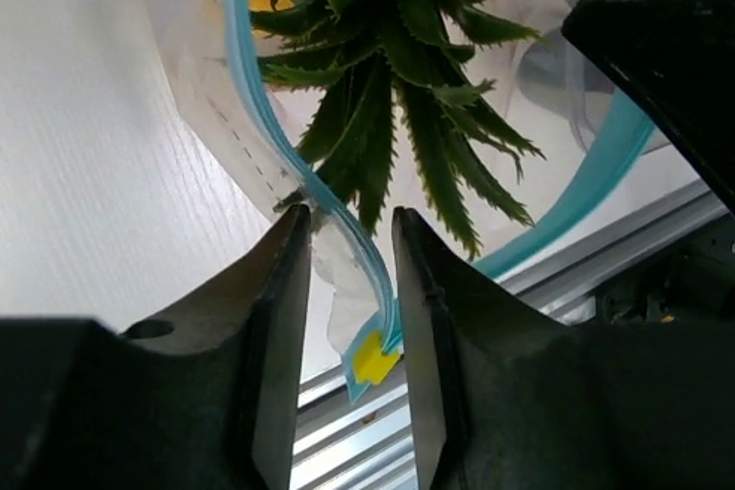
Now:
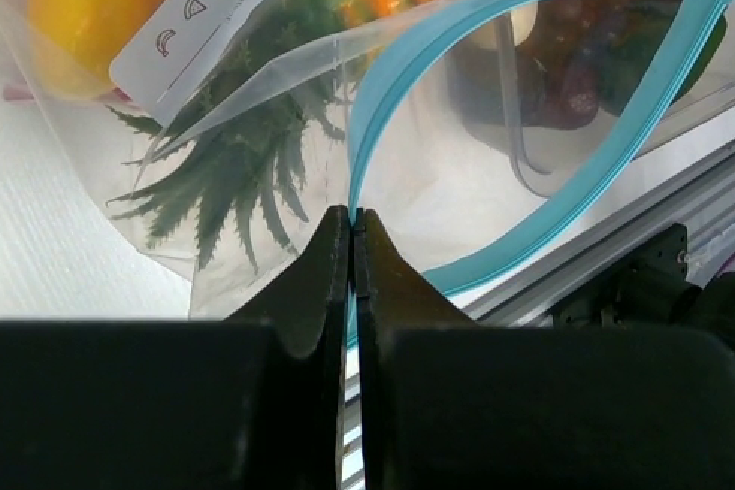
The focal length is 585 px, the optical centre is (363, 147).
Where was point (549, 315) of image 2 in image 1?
[591, 296]
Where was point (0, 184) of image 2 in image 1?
[34, 108]
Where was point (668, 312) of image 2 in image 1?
[721, 302]
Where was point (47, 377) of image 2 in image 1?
on the gripper
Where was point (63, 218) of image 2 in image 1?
[96, 150]
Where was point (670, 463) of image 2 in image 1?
on the gripper
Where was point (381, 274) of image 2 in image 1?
on the gripper
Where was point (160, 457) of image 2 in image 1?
on the gripper
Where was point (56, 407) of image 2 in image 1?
on the gripper
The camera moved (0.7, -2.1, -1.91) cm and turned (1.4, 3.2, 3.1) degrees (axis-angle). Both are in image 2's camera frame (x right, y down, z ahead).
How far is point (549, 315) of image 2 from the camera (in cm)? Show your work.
Same point in image 1: (591, 296)
Lens distortion: small
With the camera's turn undone = (591, 296) rotated by (-1.4, -3.2, -3.1) degrees = (563, 297)
Shift in y = 297 - 315 = -18 px
Pixels from centre = 297 - 147 = 150 px
Depth = (focal length * move down - pixels from centre * move ahead) / shift = (585 * (-2.1) - 150 * (-1.91)) / (-18) = (-1228.5 - (-286.5)) / (-18) = -942 / (-18) = 52.3 cm
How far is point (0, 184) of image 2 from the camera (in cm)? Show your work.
Same point in image 1: (34, 108)
Lens distortion: small
With the camera's turn undone = (34, 108) rotated by (-1.4, -3.2, -3.1) degrees = (-11, 141)
Shift in y = 141 - 184 = -43 px
Pixels from centre = 141 - 147 = -6 px
Depth = (focal length * move down - pixels from centre * move ahead) / shift = (585 * (-2.1) - (-6) * (-1.91)) / (-43) = (-1228.5 - 11.46) / (-43) = -1239.96 / (-43) = 28.8 cm
